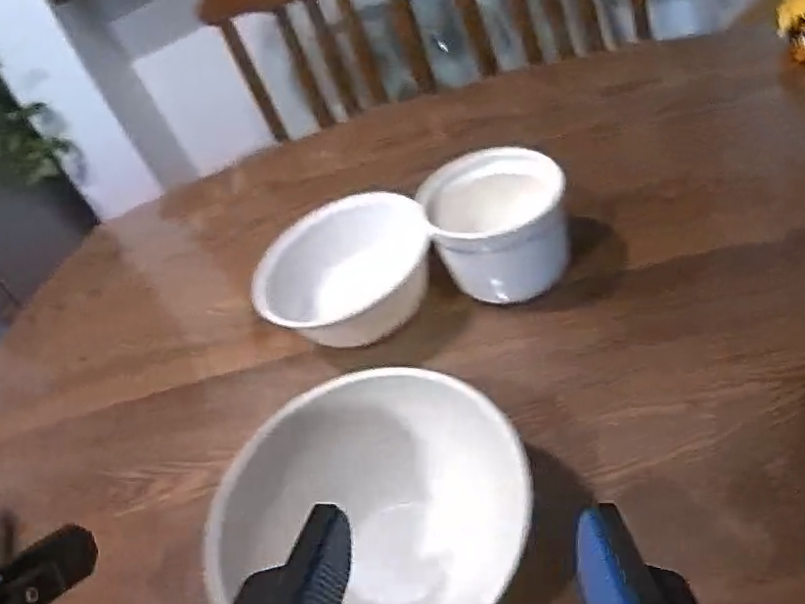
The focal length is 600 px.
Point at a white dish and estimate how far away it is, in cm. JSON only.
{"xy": [491, 207], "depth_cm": 35.1}
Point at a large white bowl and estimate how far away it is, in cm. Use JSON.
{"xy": [421, 463], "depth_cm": 27.5}
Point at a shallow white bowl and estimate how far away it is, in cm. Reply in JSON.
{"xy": [344, 278], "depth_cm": 40.3}
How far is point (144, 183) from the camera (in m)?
1.303
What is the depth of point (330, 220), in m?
0.391
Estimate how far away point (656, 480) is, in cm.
25.9
